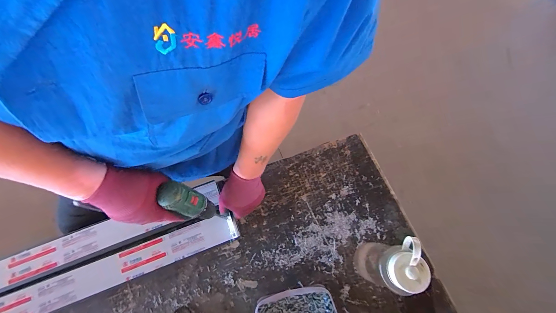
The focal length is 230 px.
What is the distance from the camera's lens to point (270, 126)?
16.55 inches

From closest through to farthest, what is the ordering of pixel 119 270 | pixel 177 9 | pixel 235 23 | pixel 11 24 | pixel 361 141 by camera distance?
pixel 11 24 → pixel 177 9 → pixel 235 23 → pixel 119 270 → pixel 361 141

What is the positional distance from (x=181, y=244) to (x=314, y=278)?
0.352 metres

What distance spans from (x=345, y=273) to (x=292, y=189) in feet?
0.846

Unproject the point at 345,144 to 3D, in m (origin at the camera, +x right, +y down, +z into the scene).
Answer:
(0.209, -0.037, 0.727)

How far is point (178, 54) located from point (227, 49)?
4.1cm

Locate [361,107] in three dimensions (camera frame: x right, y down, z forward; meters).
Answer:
(0.635, -0.374, 1.768)

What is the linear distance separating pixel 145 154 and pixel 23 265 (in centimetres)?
52.4

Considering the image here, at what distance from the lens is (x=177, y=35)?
18.6cm

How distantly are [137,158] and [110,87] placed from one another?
19.4cm

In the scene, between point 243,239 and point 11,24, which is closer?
point 11,24

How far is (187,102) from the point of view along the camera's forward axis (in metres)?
0.243

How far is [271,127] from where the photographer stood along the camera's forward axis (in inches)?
16.62

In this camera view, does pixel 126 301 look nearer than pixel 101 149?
No

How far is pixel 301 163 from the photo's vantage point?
0.694 m

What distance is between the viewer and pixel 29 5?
0.429 feet

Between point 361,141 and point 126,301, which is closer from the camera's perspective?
point 126,301

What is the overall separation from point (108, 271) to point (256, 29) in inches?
25.61

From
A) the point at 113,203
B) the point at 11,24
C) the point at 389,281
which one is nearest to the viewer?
the point at 11,24

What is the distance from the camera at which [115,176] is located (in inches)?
14.06

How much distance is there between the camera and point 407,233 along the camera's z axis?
644mm

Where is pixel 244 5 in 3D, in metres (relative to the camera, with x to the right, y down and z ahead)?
(-0.026, -0.119, 0.184)

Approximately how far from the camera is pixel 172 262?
0.574 metres
